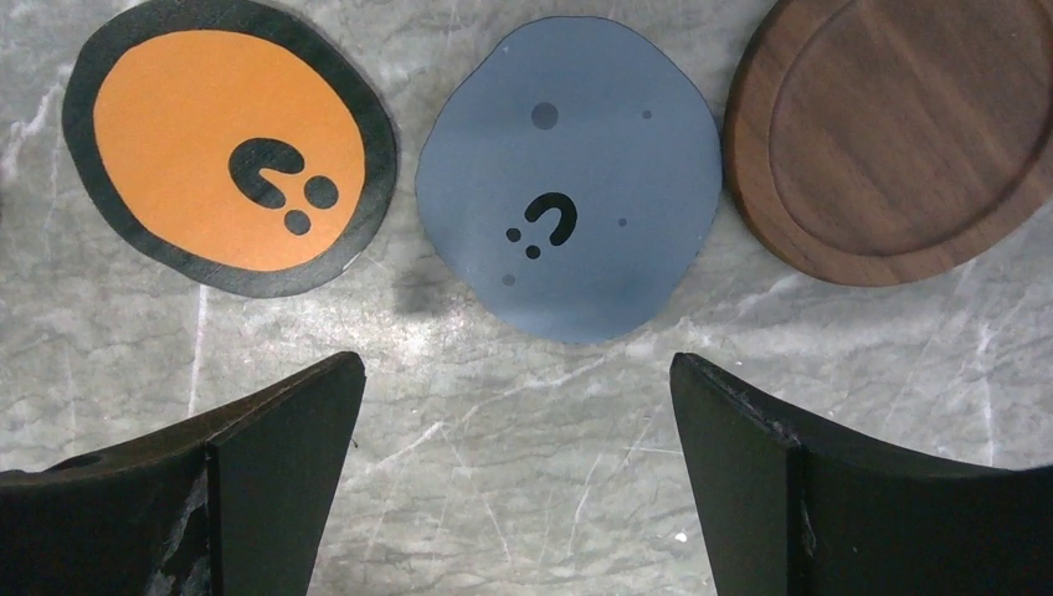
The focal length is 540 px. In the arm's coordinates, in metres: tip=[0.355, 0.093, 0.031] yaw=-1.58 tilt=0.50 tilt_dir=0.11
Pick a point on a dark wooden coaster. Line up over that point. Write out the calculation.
Dark wooden coaster: pixel (894, 132)
Going straight down, the gripper lands at: (523, 330)
Offset right in the picture ≈ 0.098 m
Offset up in the picture ≈ 0.060 m
Picture right, in the arm's axes = (cos(yaw), sin(yaw)) = (cos(-1.58), sin(-1.58)) = (-0.009, -1.000)
Picture up, in the arm's axes = (-sin(yaw), cos(yaw)) = (1.000, -0.009)
Move = offset right × picture right + offset up × picture up = 0.098 × (-0.009, -1.000) + 0.060 × (1.000, -0.009) = (0.059, -0.099) m
New position = tip + move = (0.355, 0.093) + (0.059, -0.099) = (0.414, -0.006) m
Distance to move = √(0.059² + (-0.099)²) = 0.115 m
Lined up already (within 0.02 m)? 0.115 ≥ 0.02, so no
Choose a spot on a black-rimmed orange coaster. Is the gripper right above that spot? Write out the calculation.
Black-rimmed orange coaster: pixel (230, 143)
Going straight down, the gripper lands at: (523, 330)
Offset right in the picture ≈ -0.080 m
Offset up in the picture ≈ 0.057 m
Picture right, in the arm's axes = (cos(yaw), sin(yaw)) = (cos(-1.58), sin(-1.58)) = (-0.009, -1.000)
Picture up, in the arm's axes = (-sin(yaw), cos(yaw)) = (1.000, -0.009)
Move = offset right × picture right + offset up × picture up = -0.080 × (-0.009, -1.000) + 0.057 × (1.000, -0.009) = (0.058, 0.079) m
New position = tip + move = (0.355, 0.093) + (0.058, 0.079) = (0.413, 0.172) m
Distance to move = √(0.058² + 0.079²) = 0.098 m
Lined up (within 0.02 m)? 0.098 ≥ 0.02, so no
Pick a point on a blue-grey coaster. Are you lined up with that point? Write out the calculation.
Blue-grey coaster: pixel (569, 211)
Going straight down, the gripper lands at: (523, 330)
Offset right in the picture ≈ 0.014 m
Offset up in the picture ≈ 0.038 m
Picture right, in the arm's axes = (cos(yaw), sin(yaw)) = (cos(-1.58), sin(-1.58)) = (-0.009, -1.000)
Picture up, in the arm's axes = (-sin(yaw), cos(yaw)) = (1.000, -0.009)
Move = offset right × picture right + offset up × picture up = 0.014 × (-0.009, -1.000) + 0.038 × (1.000, -0.009) = (0.038, -0.014) m
New position = tip + move = (0.355, 0.093) + (0.038, -0.014) = (0.393, 0.079) m
Distance to move = √(0.038² + (-0.014)²) = 0.040 m
Lined up (within 0.02 m)? 0.040 ≥ 0.02, so no
